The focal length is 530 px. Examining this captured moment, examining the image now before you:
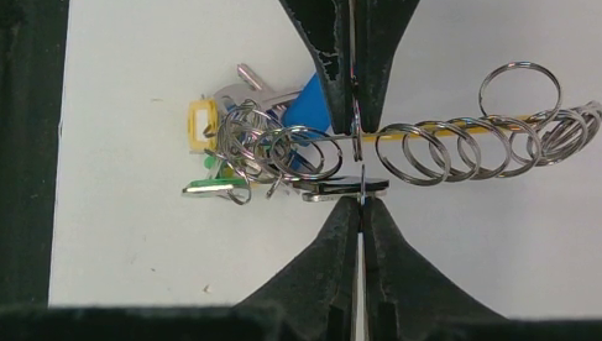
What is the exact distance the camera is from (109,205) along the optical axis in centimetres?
26.0

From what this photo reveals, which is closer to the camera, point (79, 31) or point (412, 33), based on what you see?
point (79, 31)

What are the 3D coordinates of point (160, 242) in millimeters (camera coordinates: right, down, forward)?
(-67, 34, 267)

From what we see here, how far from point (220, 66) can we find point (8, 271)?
13.6 centimetres

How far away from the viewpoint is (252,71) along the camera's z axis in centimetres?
27.4

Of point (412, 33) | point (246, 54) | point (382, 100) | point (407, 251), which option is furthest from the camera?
point (412, 33)

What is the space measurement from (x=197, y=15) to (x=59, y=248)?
12.6cm

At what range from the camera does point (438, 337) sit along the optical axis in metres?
0.033

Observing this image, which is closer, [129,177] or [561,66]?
[129,177]

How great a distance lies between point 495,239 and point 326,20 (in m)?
0.245

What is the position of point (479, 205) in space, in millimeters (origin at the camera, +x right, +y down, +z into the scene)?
(108, 21, 313)

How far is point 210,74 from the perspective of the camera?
26.8 centimetres

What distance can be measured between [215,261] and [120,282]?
0.044 m

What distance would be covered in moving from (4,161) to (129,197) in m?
0.056

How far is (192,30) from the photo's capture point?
0.265 meters

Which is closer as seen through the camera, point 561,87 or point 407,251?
point 407,251

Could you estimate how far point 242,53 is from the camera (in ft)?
0.892

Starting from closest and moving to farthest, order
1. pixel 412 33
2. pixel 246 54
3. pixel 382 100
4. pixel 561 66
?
pixel 382 100, pixel 246 54, pixel 412 33, pixel 561 66

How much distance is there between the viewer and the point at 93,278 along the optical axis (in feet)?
0.853

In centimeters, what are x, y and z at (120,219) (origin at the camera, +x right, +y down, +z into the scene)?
(-8.3, 2.2, 26.2)

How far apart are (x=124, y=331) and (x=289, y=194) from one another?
247 mm

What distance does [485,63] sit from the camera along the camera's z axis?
310 millimetres

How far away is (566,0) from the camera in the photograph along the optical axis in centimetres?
32.3
